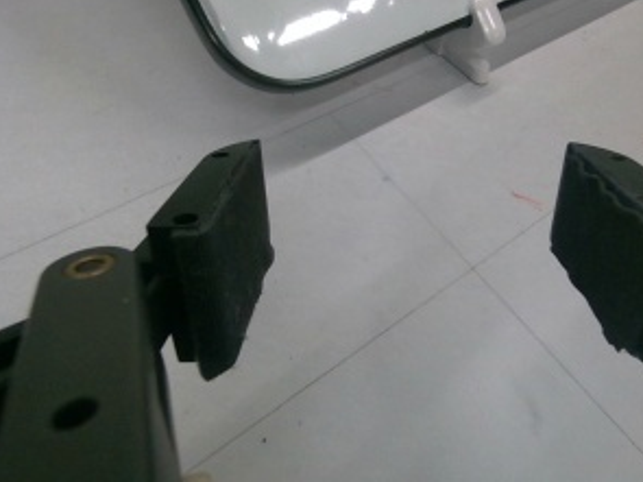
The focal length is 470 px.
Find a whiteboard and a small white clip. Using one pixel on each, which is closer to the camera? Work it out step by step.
Whiteboard: pixel (301, 18), depth ≈ 17.1 cm
Small white clip: pixel (463, 46), depth ≈ 22.3 cm
Comparison: 17.1 < 22.3
Closer to the camera: whiteboard
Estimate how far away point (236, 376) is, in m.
0.14
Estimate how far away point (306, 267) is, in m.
0.17
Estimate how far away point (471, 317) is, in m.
0.16
